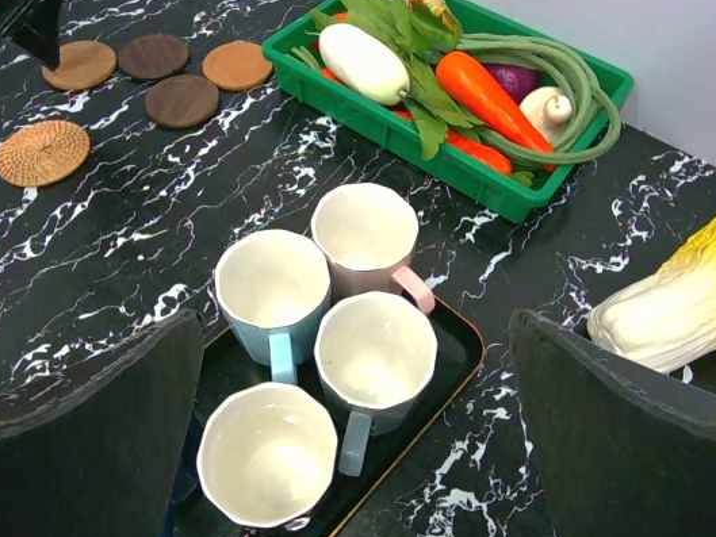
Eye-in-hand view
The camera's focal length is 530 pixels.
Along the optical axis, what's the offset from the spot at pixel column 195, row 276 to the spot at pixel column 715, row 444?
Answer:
around -45.3cm
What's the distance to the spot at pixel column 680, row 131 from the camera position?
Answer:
around 61.6cm
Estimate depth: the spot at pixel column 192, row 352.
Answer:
around 13.9cm
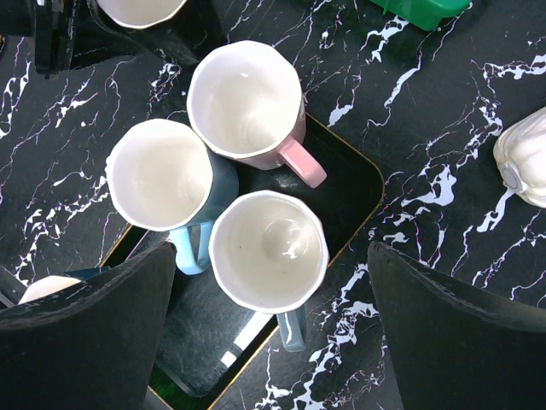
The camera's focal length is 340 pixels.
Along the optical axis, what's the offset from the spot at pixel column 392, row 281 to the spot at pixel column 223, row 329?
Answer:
around 23.0cm
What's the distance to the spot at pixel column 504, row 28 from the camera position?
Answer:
around 31.9cm
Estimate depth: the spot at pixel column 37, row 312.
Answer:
around 7.5cm
